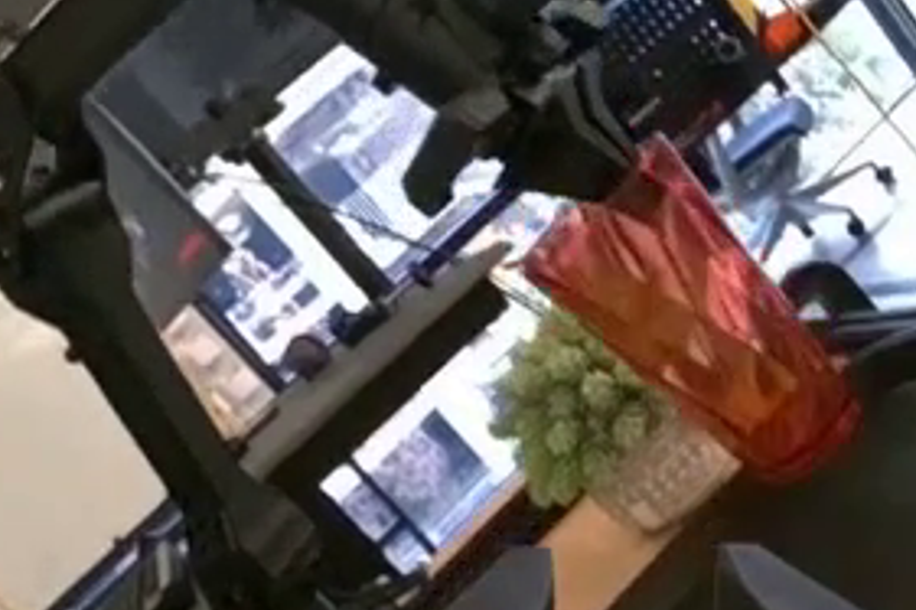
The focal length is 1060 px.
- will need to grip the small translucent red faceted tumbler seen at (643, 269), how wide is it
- My estimate is 7.4 cm.
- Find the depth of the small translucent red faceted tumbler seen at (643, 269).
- Looks like 48.6 cm.
